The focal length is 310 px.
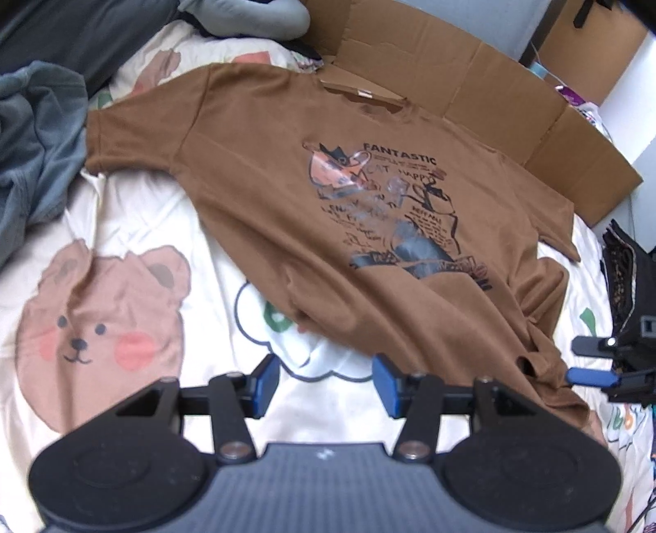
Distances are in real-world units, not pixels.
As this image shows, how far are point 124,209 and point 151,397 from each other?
0.926 feet

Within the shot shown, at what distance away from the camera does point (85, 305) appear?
0.210 metres

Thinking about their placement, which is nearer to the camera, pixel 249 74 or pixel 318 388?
pixel 318 388

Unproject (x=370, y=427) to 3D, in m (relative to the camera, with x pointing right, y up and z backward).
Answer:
(0.038, -0.113, -0.227)

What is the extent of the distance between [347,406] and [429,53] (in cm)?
68.2

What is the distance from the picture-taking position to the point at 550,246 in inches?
16.47

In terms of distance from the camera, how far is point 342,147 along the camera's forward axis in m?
0.384

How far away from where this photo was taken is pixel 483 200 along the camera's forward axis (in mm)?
410

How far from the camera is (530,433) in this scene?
2.18 inches

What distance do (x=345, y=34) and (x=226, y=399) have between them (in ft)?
2.568

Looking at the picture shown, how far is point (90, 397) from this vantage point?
184 millimetres

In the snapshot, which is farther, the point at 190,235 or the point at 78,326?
the point at 190,235

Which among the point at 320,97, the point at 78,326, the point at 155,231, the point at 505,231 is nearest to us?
the point at 78,326

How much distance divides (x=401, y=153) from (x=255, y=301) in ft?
1.021

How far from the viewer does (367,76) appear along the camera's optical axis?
1.967 ft

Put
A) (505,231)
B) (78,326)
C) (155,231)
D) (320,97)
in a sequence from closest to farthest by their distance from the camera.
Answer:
(78,326), (155,231), (505,231), (320,97)

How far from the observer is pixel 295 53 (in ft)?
1.556

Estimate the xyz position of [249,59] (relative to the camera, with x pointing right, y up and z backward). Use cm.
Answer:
(-12.6, 38.5, -39.6)

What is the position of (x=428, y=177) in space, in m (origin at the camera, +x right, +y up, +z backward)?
(0.149, 0.158, -0.397)

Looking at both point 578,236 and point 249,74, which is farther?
point 578,236

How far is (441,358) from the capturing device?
0.235m

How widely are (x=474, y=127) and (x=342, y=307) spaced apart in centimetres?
57.9

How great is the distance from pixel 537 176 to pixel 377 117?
40.5cm
